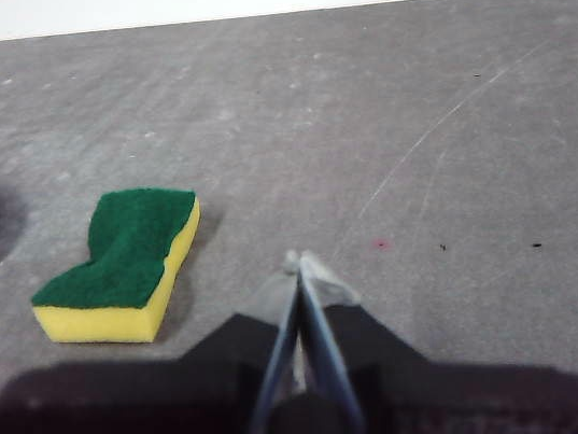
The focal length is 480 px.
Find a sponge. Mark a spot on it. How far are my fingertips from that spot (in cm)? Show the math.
Where the fingertips would meet: at (304, 290), depth: about 12.3 cm
Sponge: at (111, 298), depth: about 25.6 cm
Ahead = object depth - fingertip depth = 25.6 - 12.3 = 13.3 cm
Right of the fingertips: about -10.0 cm
Down from the fingertips: about 3.6 cm
Straight-line distance = sqrt(ahead^2 + right^2 + down^2) = sqrt(13.3^2 + (-10.0)^2 + 3.6^2) = 17.0 cm
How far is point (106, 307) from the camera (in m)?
0.254
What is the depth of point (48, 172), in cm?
44.5
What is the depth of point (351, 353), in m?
0.082
